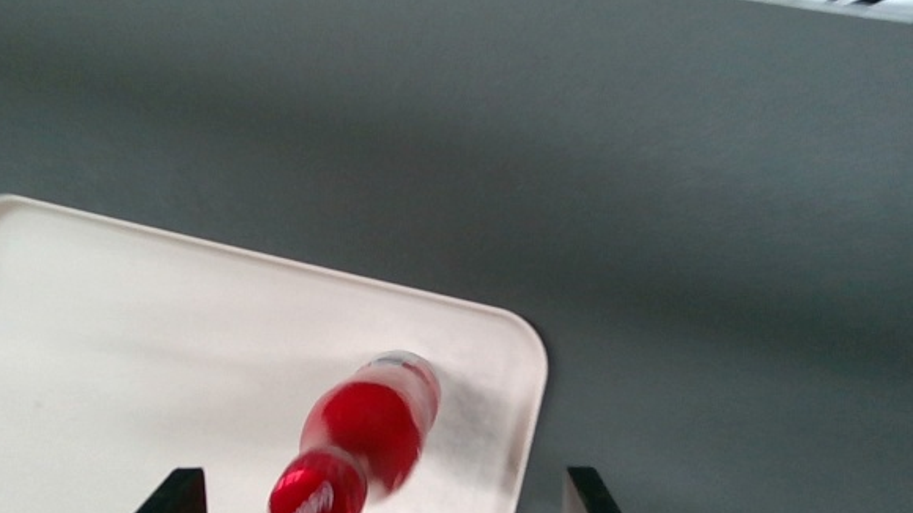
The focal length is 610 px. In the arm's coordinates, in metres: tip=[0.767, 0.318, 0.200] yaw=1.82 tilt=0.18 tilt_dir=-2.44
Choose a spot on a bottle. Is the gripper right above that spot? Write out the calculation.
Bottle: at (365, 431)
Where the gripper would land: (422, 386)
Offset right in the picture: about -0.019 m
Offset up in the picture: about -0.009 m
Picture right, in the arm's axes = (cos(yaw), sin(yaw)) = (cos(1.82), sin(1.82)) = (-0.247, 0.969)
Picture up, in the arm's axes = (-sin(yaw), cos(yaw)) = (-0.969, -0.247)
Move = offset right * picture right + offset up * picture up = -0.019 * (-0.247, 0.969) + (-0.009) * (-0.969, -0.247) = (0.013, -0.016) m
Target = tip + move = (0.767, 0.318) + (0.013, -0.016) = (0.780, 0.302) m
Distance to move = sqrt(0.013^2 + (-0.016)^2) = 0.021 m
Lined up (within 0.02 m)? 0.021 >= 0.02, so no
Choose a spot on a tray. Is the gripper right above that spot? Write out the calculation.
Tray: at (110, 353)
Where the gripper would land: (422, 386)
Offset right in the picture: about -0.206 m
Offset up in the picture: about 0.011 m
Picture right, in the arm's axes = (cos(yaw), sin(yaw)) = (cos(1.82), sin(1.82)) = (-0.247, 0.969)
Picture up, in the arm's axes = (-sin(yaw), cos(yaw)) = (-0.969, -0.247)
Move = offset right * picture right + offset up * picture up = -0.206 * (-0.247, 0.969) + 0.011 * (-0.969, -0.247) = (0.040, -0.202) m
Target = tip + move = (0.767, 0.318) + (0.040, -0.202) = (0.807, 0.116) m
Distance to move = sqrt(0.040^2 + (-0.202)^2) = 0.206 m
Lined up (within 0.02 m)? 0.206 >= 0.02, so no
